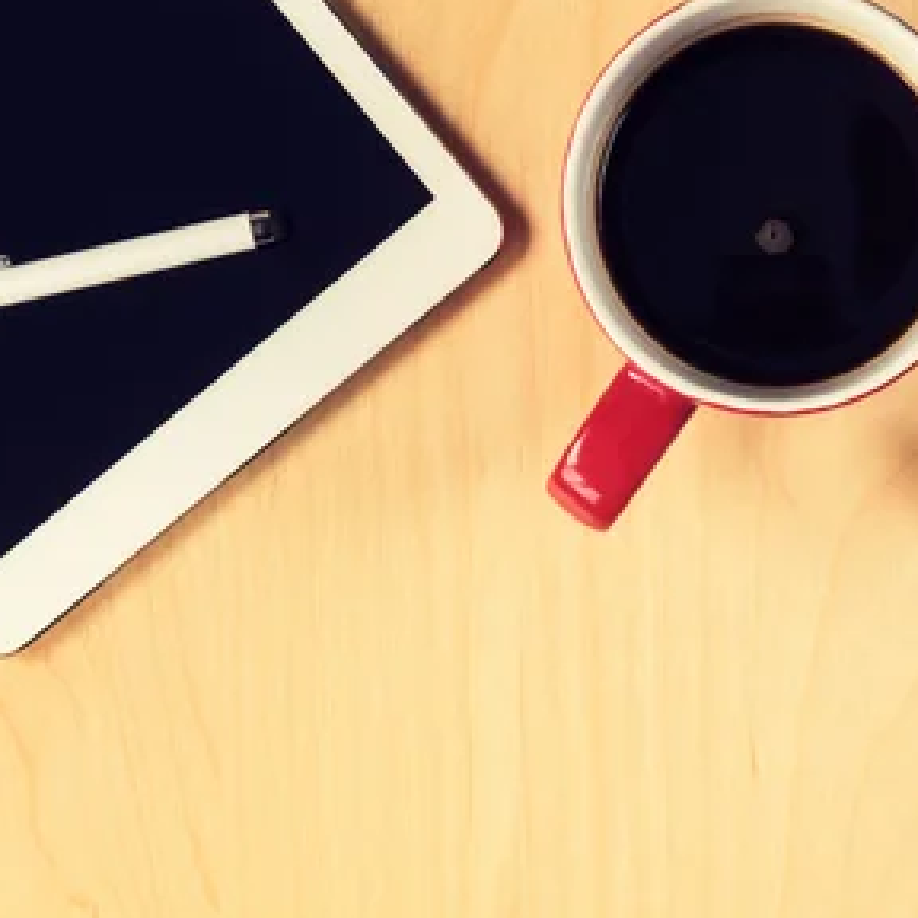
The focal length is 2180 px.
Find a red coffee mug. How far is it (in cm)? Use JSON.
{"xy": [655, 364], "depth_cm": 50.7}
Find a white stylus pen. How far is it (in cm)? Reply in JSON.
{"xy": [49, 275], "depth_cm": 55.5}
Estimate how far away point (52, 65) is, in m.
0.556
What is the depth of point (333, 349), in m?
0.562
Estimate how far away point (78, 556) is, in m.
0.565
